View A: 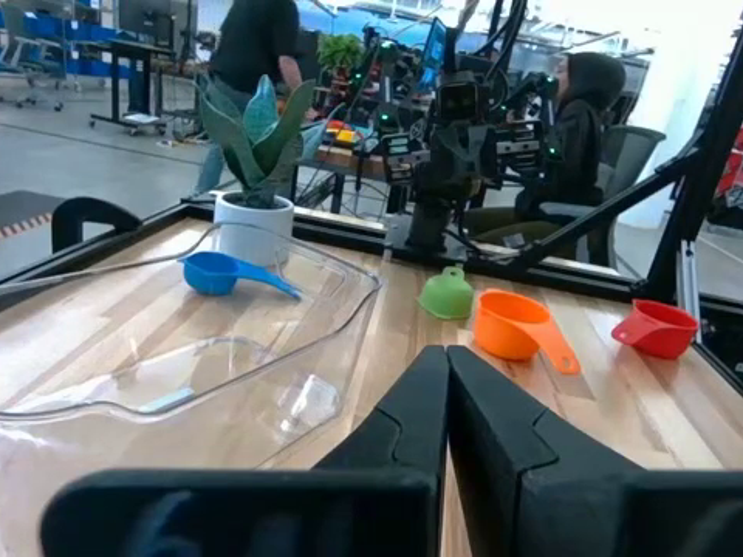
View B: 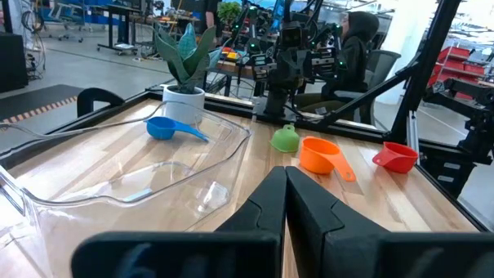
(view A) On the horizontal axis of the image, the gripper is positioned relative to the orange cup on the left.
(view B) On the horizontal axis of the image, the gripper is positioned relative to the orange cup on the left.
